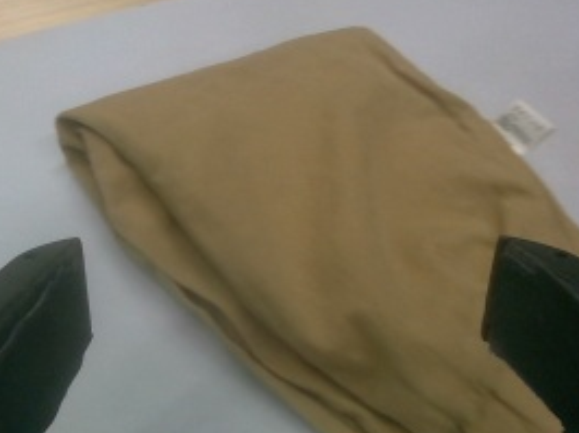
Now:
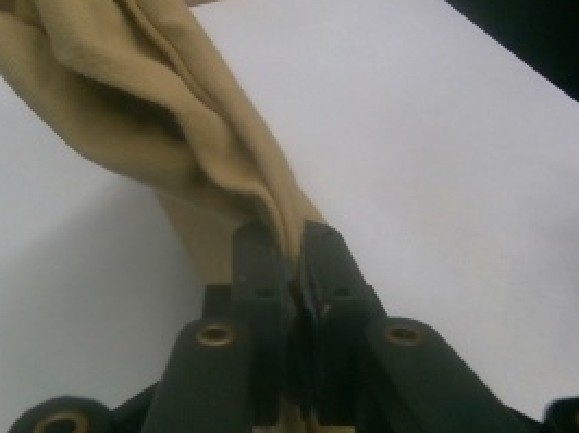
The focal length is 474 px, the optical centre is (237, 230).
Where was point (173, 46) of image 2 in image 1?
moved
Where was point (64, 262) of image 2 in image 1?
hidden
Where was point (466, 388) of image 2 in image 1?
on the gripper
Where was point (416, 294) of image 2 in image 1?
hidden
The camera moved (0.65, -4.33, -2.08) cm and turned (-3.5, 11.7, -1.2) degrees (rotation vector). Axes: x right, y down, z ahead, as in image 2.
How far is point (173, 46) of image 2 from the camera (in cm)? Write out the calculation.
Same point in image 1: it moved, so can't triangulate
Estimated depth ≈ 9.7 cm
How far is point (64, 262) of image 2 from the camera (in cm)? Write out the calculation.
Same point in image 1: hidden, so can't triangulate
Estimated depth ≈ 21.8 cm
